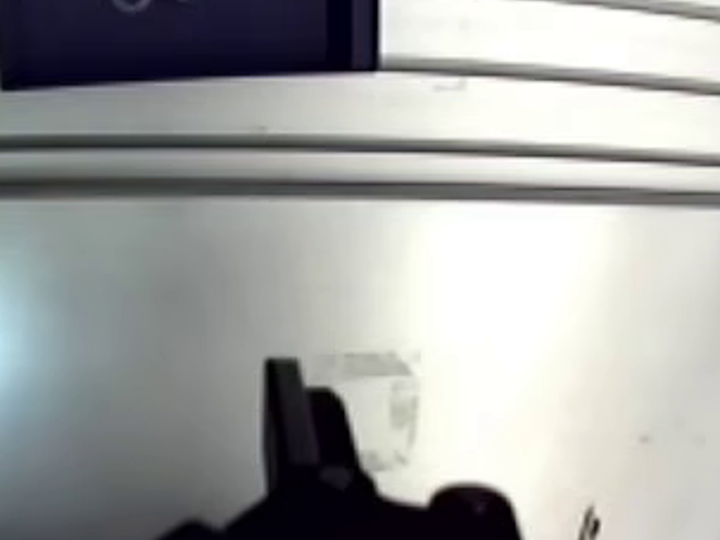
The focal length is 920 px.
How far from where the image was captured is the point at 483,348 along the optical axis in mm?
614

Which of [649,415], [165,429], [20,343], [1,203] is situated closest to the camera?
[1,203]

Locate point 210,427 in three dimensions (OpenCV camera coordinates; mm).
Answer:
(-99, 105, 600)

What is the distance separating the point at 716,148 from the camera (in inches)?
23.55

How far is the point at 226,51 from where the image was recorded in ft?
1.646

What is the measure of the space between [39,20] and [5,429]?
27.3 cm

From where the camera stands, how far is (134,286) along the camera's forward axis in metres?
0.546

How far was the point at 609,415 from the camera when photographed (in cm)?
66.1

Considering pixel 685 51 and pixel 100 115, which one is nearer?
pixel 100 115

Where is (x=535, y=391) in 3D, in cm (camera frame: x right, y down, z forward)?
(12.6, 8.5, 63.8)

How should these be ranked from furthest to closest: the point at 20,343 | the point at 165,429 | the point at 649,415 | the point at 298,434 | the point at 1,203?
the point at 649,415 > the point at 165,429 > the point at 20,343 > the point at 1,203 > the point at 298,434

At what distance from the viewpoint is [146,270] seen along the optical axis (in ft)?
1.781

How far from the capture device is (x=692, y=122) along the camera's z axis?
58.6cm

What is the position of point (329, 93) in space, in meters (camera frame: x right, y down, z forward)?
(-0.017, -0.103, 0.530)

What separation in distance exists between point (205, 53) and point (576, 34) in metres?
0.228

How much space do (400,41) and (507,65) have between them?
71mm

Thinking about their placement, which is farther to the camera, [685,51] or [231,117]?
[685,51]

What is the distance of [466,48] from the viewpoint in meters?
0.534

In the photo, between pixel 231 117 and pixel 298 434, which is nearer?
pixel 298 434

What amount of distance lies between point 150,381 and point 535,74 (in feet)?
1.028

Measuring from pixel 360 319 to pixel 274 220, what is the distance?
0.296ft

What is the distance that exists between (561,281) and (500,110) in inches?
4.97

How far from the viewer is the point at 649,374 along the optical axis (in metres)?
0.653
